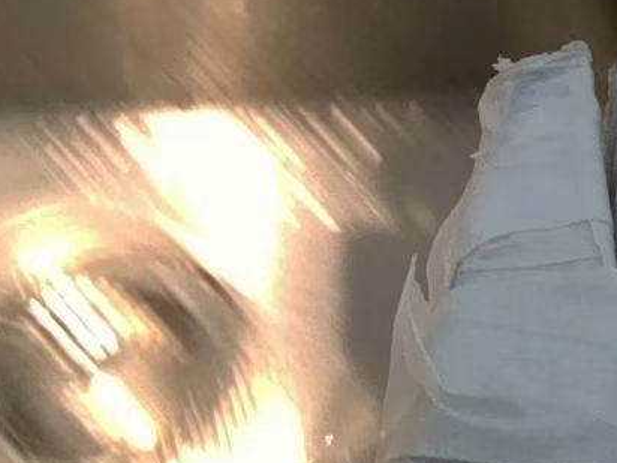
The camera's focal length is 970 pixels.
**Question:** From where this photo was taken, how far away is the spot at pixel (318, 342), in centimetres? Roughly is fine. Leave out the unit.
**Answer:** 43

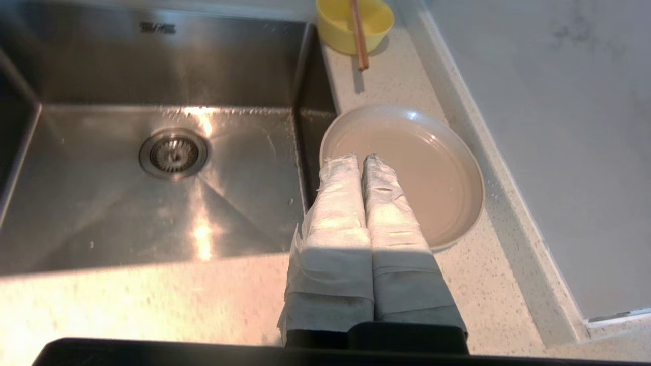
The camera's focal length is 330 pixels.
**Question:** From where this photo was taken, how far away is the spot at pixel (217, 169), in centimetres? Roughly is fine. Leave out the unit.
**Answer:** 61

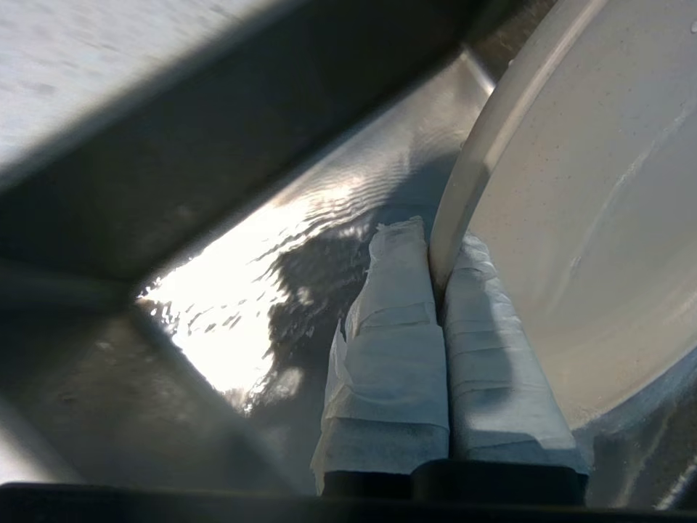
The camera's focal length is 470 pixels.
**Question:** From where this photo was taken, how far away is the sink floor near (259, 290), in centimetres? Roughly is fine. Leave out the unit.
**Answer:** 38

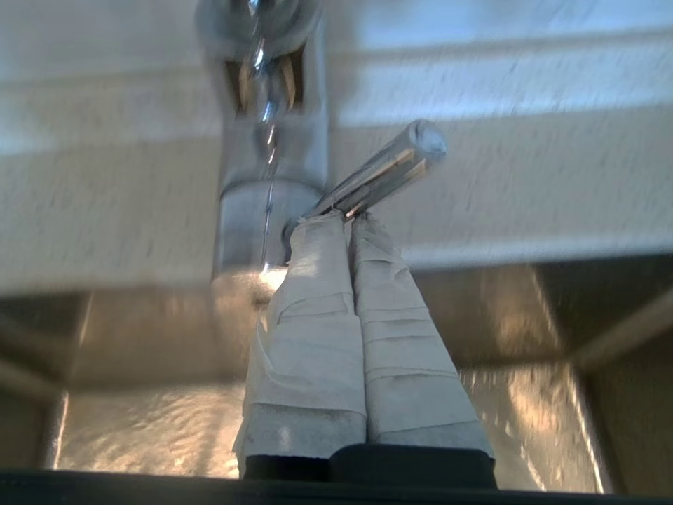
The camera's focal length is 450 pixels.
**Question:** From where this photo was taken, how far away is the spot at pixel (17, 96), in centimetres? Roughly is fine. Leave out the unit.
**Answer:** 27

